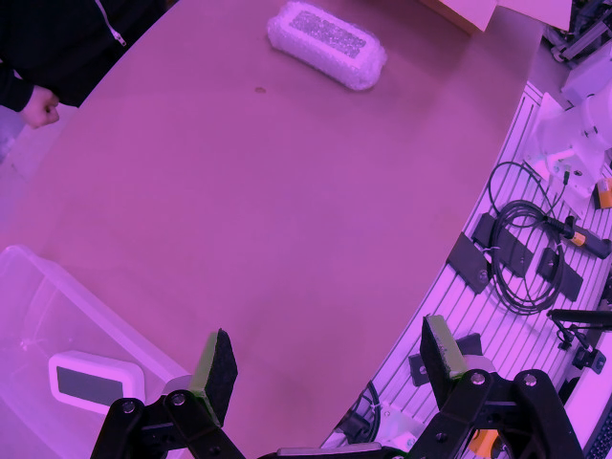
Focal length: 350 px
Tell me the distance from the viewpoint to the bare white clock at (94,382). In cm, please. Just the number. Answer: 36.0
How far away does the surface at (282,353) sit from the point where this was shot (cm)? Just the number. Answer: 43.5
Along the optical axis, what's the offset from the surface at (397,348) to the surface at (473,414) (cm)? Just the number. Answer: -51.3
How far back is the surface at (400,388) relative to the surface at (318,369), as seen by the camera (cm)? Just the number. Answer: 14.5
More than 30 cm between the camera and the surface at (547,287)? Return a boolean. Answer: True
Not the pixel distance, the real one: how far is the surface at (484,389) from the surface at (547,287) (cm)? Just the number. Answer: 72.9
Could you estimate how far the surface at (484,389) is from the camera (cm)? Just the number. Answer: 8.6
